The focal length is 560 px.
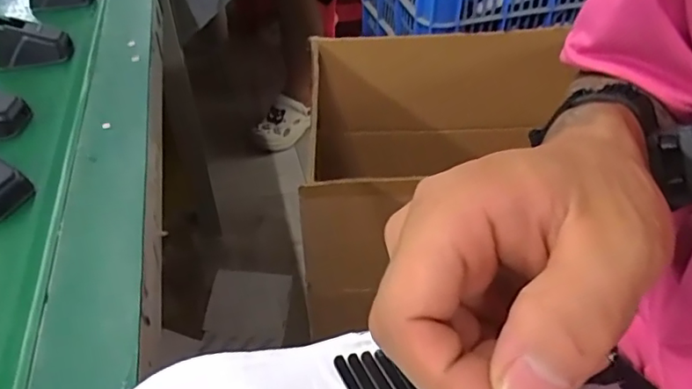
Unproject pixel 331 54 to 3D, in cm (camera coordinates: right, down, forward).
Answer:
(-2.4, -21.4, 84.7)

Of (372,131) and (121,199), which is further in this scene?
(372,131)

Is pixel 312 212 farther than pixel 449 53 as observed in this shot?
No

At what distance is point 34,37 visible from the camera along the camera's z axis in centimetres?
50.9

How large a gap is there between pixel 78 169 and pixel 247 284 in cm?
82.4

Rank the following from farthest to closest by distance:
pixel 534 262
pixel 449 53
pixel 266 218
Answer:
1. pixel 266 218
2. pixel 449 53
3. pixel 534 262

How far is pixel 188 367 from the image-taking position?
0.762ft

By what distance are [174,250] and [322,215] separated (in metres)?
0.654

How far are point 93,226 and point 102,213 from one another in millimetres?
12

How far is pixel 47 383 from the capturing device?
25.7 centimetres

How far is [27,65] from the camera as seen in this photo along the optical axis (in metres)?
0.505

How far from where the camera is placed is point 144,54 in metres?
0.516

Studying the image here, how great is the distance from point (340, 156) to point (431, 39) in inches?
9.82

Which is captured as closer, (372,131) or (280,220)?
(372,131)

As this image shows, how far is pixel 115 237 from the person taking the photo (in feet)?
1.078

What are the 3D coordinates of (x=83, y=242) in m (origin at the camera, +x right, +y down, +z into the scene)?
(-0.160, 0.029, 0.327)

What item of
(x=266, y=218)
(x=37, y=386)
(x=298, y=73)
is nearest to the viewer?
(x=37, y=386)

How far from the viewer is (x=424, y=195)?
16.5cm

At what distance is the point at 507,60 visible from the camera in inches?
35.00

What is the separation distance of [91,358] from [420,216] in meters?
0.197

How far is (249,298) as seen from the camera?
1.183 metres

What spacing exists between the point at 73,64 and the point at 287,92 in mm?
1083

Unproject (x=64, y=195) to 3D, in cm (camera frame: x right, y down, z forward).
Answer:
(-19.4, 0.0, 36.8)
